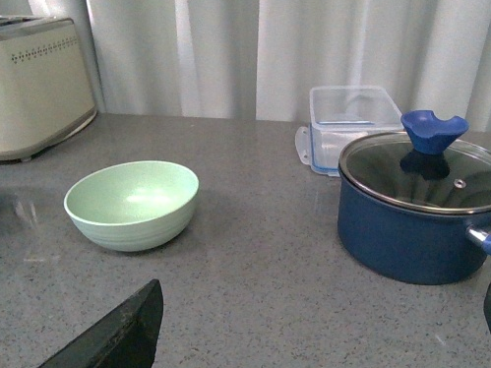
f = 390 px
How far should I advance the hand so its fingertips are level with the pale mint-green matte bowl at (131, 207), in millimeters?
about 322 mm

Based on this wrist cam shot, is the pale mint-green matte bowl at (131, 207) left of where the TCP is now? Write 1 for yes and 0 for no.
1

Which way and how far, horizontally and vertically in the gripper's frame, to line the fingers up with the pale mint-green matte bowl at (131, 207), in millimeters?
left 190 mm, down 167 mm

